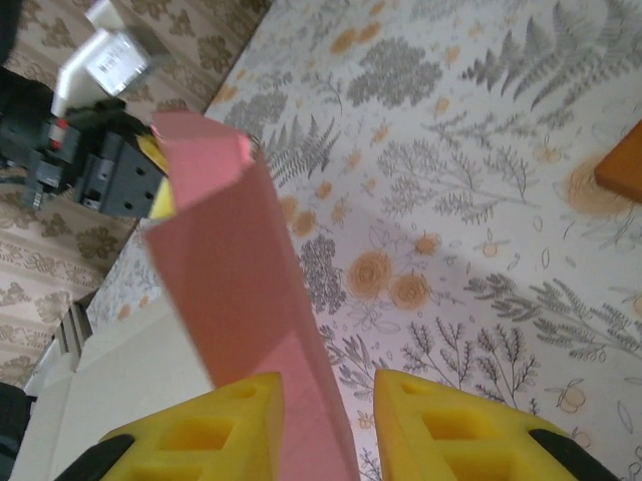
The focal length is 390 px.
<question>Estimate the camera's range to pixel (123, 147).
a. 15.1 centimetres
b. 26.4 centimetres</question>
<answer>b</answer>
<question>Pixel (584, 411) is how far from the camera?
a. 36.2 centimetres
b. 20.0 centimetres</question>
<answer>b</answer>
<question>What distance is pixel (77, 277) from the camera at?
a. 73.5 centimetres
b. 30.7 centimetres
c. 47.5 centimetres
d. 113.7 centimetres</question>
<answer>a</answer>
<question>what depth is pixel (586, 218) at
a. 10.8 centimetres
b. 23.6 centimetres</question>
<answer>b</answer>
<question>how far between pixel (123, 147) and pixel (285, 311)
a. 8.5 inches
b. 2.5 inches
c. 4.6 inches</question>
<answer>a</answer>
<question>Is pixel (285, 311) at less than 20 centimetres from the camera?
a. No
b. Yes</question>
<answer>b</answer>
